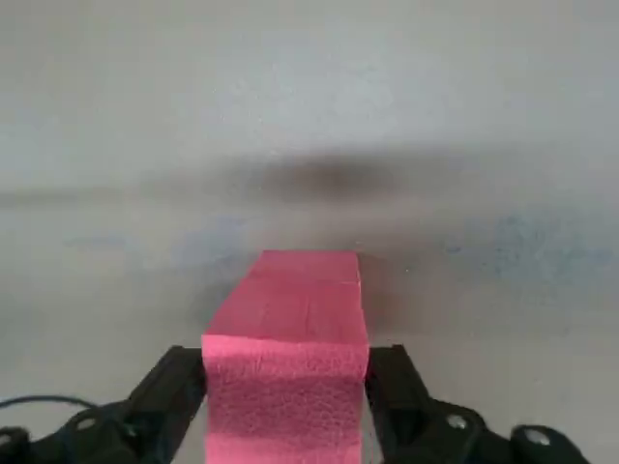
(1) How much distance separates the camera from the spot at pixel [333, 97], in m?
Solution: 0.223
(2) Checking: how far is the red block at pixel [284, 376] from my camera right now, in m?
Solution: 0.121
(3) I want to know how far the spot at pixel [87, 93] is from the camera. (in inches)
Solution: 9.1
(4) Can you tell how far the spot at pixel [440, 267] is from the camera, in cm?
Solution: 24.4
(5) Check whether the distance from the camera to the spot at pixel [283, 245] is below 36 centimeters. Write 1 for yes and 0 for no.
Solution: 1
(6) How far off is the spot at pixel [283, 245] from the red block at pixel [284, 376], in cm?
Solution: 13.2
